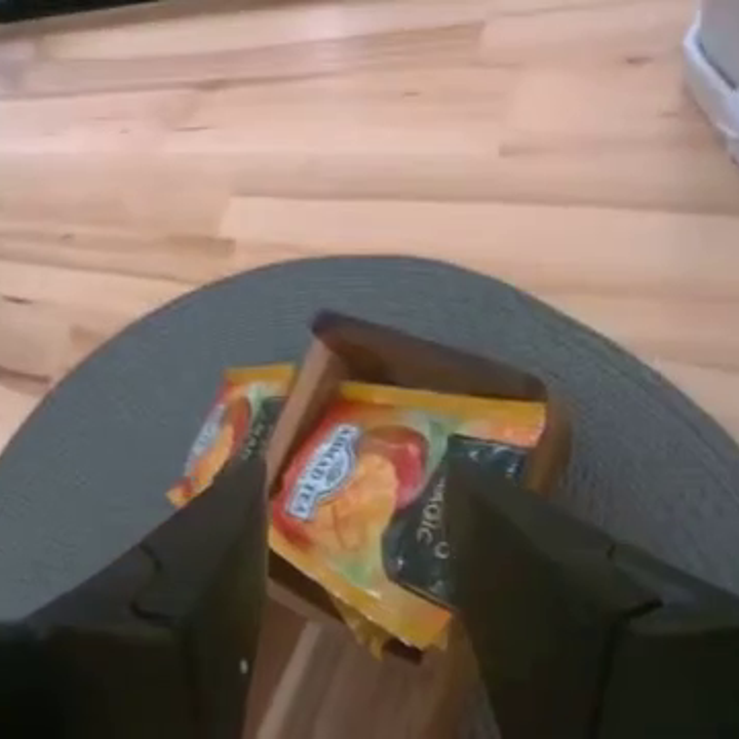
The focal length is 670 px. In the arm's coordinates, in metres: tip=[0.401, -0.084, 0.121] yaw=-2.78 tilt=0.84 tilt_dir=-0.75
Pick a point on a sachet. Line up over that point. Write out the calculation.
Sachet: at (382, 512)
Going straight down, the gripper lands at: (509, 560)
Offset right in the picture ≈ -0.022 m
Offset up in the picture ≈ 0.008 m
Picture right, in the arm's axes = (cos(yaw), sin(yaw)) = (cos(-2.78), sin(-2.78)) = (-0.935, -0.354)
Picture up, in the arm's axes = (-sin(yaw), cos(yaw)) = (0.354, -0.935)
Move = offset right × picture right + offset up × picture up = -0.022 × (-0.935, -0.354) + 0.008 × (0.354, -0.935) = (0.023, 0.000) m
Goal = tip + move = (0.401, -0.084) + (0.023, 0.000) = (0.424, -0.084) m
Length of the move = √(0.023² + 0.000²) = 0.023 m
Lined up to begin with (within 0.02 m)? 0.023 ≥ 0.02, so no
